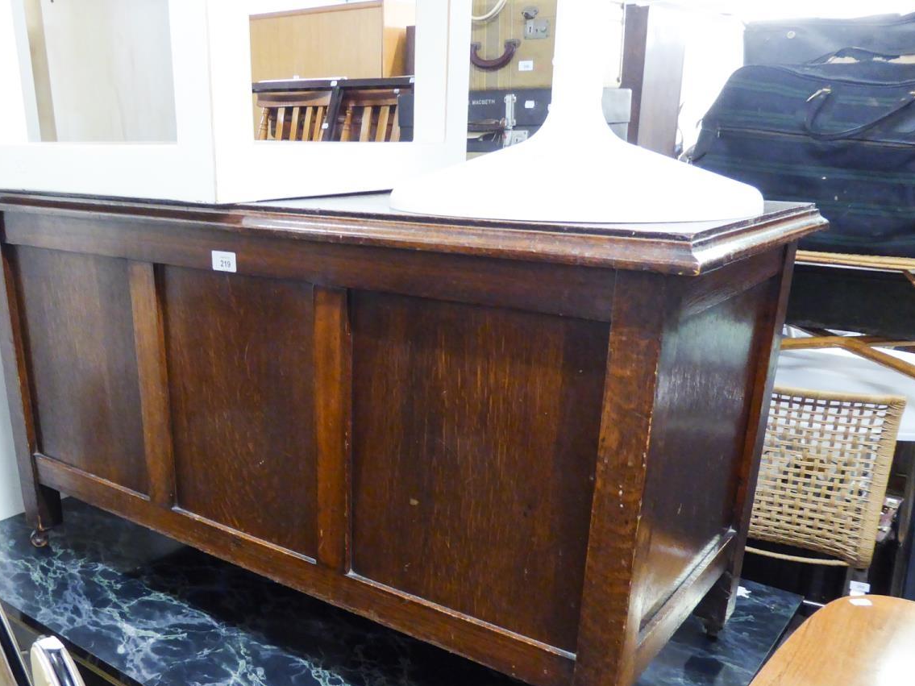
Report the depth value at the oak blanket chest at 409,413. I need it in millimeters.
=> 1515 millimeters
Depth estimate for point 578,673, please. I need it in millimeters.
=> 1433 millimeters
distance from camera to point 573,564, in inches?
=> 56.6 inches
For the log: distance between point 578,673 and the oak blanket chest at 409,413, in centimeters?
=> 38.7 centimeters
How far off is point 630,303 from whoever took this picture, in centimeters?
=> 131.6 centimeters
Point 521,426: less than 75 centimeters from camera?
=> no
